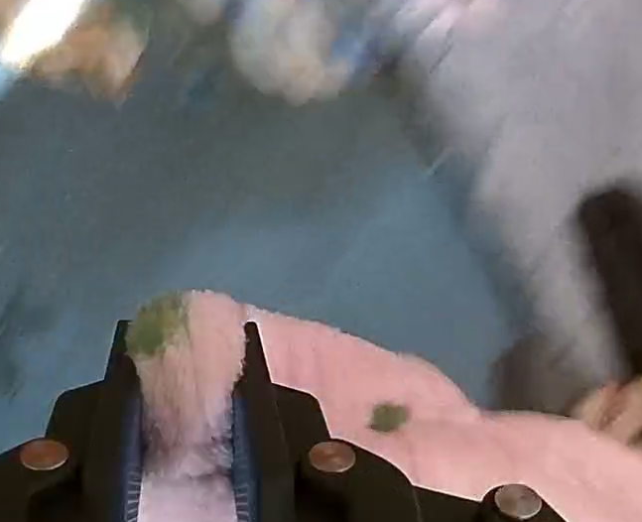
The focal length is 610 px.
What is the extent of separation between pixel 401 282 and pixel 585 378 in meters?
0.208

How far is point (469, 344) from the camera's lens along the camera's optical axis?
18.06 inches

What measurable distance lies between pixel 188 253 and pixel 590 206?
0.423m

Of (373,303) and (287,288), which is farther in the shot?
(373,303)

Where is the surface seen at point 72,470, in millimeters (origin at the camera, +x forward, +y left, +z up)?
(75, 32, -30)

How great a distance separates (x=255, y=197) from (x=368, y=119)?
149mm

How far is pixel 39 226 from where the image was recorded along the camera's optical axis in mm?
258

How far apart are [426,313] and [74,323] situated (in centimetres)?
25.6

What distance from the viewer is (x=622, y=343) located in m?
0.524

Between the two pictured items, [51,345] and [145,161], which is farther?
[145,161]

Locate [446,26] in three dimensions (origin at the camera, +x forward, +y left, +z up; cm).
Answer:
(49.0, -11.5, 19.5)

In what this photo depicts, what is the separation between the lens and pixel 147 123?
0.322 meters

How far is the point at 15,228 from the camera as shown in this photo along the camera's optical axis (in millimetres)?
249

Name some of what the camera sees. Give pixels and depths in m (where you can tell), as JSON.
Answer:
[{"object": "teal floral bedspread", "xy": [69, 233], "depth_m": 0.269}, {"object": "fuzzy pink garment", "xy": [457, 443]}]

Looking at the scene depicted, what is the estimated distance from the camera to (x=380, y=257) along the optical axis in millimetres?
418

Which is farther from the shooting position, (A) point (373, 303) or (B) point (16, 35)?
(A) point (373, 303)

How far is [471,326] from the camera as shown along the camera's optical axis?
0.467m

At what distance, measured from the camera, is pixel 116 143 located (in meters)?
0.304
